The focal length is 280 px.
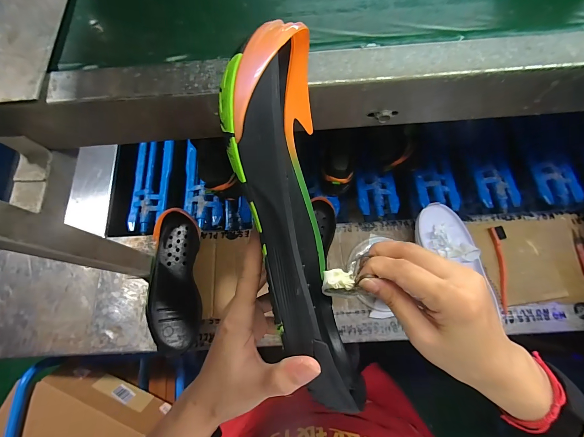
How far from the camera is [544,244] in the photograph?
56.9cm

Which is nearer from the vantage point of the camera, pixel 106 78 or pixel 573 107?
pixel 106 78

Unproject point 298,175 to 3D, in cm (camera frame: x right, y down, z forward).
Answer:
(0.5, -3.8, 25.0)

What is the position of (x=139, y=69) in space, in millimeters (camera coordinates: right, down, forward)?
(-150, -147, 281)

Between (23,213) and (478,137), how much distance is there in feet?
2.76

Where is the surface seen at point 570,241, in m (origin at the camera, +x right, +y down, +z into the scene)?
(0.566, 0.046, 0.577)

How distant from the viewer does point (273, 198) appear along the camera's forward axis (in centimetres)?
17.9

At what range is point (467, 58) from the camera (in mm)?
273

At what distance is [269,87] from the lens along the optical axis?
157mm

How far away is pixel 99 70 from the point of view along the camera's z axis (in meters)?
0.28

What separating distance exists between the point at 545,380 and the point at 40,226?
0.51 metres

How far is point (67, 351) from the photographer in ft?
1.85

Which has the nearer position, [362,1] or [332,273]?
[332,273]

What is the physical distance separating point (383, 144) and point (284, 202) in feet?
1.81

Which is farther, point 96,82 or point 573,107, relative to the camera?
point 573,107

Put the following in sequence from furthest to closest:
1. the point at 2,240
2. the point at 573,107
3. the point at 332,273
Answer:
1. the point at 573,107
2. the point at 2,240
3. the point at 332,273

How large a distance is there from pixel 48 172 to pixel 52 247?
9.2cm

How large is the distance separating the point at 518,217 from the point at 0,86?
83.1cm

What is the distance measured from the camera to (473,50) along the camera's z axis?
27.4 centimetres

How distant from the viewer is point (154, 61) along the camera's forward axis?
28.5 centimetres

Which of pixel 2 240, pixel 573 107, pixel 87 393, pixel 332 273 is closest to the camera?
pixel 332 273

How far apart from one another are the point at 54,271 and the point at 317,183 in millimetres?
601

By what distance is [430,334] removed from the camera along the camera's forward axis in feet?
0.67
